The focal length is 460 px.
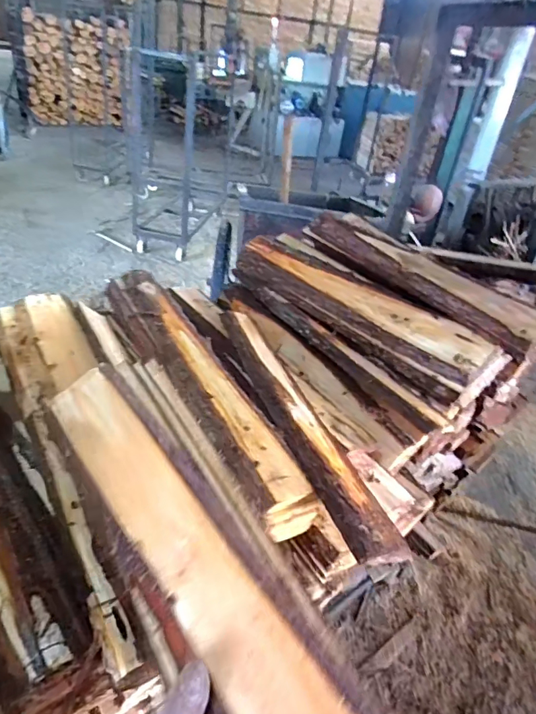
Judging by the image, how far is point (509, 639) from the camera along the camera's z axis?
1.485 metres

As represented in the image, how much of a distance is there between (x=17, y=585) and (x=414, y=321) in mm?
583

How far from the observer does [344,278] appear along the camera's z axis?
786 mm

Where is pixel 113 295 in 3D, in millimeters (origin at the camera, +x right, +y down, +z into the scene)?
(-257, -102, 768)

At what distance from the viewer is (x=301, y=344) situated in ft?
2.480

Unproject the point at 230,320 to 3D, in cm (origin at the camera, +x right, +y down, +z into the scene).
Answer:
(-6.1, -6.0, 76.1)

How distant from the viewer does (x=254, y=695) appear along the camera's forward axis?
31.4 cm

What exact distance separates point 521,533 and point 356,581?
0.892 meters

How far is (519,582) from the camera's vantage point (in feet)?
5.530

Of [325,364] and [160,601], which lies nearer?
[160,601]

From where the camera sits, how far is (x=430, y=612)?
1543 millimetres

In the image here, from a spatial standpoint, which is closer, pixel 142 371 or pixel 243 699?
pixel 243 699

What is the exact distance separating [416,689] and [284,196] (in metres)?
1.670

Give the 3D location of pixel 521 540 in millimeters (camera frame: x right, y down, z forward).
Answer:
(995, 722, 1820)

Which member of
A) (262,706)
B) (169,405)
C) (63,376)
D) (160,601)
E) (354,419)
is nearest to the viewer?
(262,706)

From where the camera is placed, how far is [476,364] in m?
0.631

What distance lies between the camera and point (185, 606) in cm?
35.2

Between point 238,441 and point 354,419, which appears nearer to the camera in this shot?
point 238,441

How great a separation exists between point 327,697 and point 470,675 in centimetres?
141.9

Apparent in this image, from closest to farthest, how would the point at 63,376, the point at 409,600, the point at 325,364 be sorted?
the point at 63,376
the point at 325,364
the point at 409,600

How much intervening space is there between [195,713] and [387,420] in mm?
431

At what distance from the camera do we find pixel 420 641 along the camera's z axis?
1.459 meters

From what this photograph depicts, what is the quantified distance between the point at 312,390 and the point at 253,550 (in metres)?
0.324
